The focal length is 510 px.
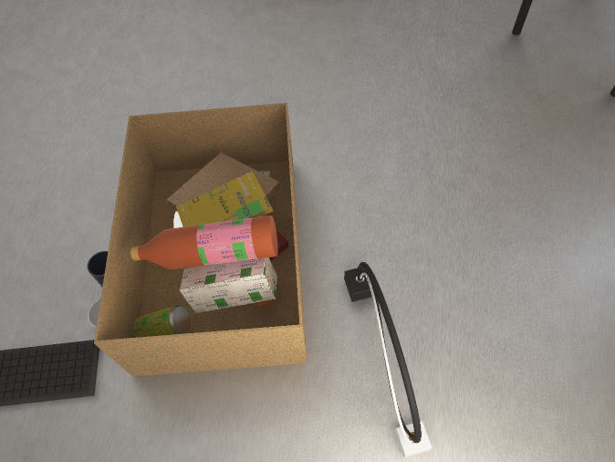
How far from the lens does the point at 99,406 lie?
3.647 ft

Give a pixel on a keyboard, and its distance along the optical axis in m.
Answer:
[18, 376], 1.138 m

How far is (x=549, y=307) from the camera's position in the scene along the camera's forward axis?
3.924ft

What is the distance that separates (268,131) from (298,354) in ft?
1.968

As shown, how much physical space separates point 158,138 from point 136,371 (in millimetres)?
604

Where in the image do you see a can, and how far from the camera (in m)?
[162, 322], 1.102 m

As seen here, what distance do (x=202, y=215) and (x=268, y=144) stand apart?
0.324 meters

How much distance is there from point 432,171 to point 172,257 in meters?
0.766

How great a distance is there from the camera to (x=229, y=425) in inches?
42.49

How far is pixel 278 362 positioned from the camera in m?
1.127

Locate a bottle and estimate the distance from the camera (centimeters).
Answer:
(211, 244), 104.2 centimeters

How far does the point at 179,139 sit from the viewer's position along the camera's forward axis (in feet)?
4.453

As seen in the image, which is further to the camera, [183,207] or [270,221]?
[183,207]

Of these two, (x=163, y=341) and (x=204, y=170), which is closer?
(x=163, y=341)

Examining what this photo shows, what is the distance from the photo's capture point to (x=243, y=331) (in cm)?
96.2

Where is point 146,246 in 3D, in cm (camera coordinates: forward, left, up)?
(107.9, 34.4, -3.2)

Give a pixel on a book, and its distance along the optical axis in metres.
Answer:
[226, 203], 1.198 metres

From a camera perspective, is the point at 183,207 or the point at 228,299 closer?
the point at 228,299

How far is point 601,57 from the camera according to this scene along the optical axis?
1644 millimetres

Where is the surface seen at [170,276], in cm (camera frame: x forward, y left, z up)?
(127.8, 34.8, -11.4)

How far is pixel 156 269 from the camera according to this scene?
128.9 cm
